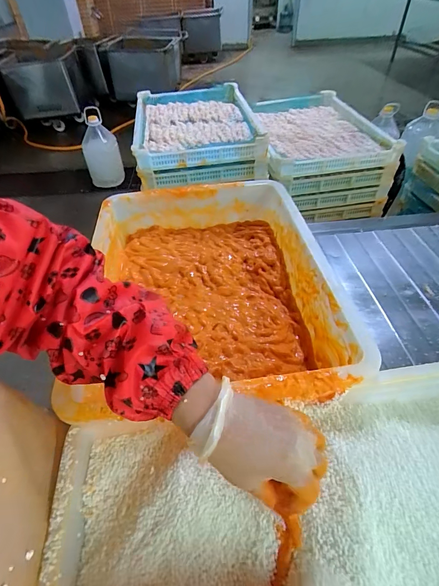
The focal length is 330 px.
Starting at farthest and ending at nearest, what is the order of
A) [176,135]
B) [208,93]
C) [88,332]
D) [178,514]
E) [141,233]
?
[208,93] > [176,135] > [141,233] > [178,514] > [88,332]

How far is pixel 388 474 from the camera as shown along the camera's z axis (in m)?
0.323

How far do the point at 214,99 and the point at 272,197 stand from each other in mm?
806

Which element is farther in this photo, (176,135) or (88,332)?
(176,135)

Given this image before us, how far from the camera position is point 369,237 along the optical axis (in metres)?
0.806

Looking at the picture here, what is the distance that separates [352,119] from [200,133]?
65.4 centimetres

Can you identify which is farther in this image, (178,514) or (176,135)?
(176,135)

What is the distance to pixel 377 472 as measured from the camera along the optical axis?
1.065 feet

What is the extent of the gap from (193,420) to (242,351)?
0.253 metres

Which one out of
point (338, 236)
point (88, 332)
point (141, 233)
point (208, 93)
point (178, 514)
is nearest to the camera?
point (88, 332)

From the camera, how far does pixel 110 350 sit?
26.4 centimetres

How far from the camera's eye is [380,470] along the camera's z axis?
32.6 cm

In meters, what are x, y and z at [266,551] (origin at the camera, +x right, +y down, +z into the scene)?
(0.045, 0.248, 0.314)

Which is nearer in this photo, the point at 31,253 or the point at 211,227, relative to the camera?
the point at 31,253

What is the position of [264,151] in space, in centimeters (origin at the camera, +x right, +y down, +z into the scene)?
(13.1, -40.9, 94.4)

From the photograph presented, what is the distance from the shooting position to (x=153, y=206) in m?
0.702

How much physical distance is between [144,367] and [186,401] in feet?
0.147

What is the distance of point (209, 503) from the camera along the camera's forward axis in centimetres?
32.4

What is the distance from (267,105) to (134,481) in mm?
1468

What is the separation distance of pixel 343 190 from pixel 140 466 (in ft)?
3.272

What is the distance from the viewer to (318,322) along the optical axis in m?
0.520

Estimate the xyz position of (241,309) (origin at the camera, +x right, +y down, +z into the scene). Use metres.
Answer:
(0.039, 0.030, 0.573)

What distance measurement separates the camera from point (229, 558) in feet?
1.028
